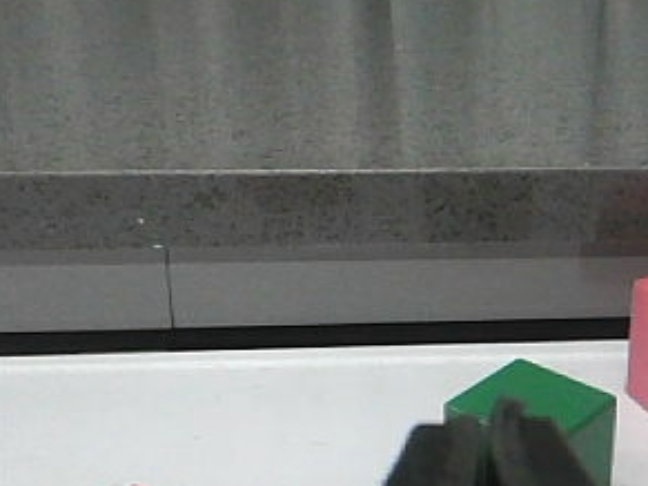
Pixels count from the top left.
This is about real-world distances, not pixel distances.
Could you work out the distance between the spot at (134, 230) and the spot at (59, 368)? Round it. approximately 3 inches
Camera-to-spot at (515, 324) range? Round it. approximately 23 inches
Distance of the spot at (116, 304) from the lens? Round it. approximately 23 inches
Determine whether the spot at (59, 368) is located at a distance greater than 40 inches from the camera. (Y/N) N
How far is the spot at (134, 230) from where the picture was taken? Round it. approximately 22 inches
